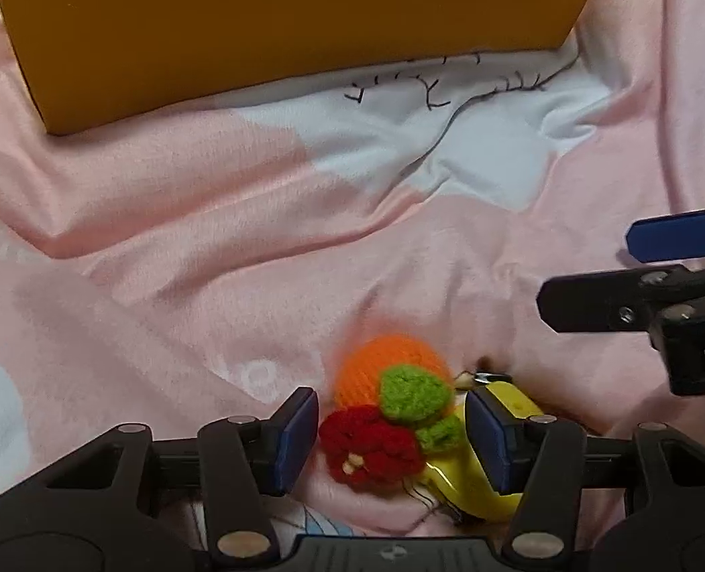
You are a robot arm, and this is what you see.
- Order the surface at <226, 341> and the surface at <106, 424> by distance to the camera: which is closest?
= surface at <106, 424>
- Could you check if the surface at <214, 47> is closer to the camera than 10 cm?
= No.
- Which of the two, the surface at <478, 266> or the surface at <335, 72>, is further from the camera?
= surface at <335, 72>
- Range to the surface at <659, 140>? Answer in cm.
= 23.8
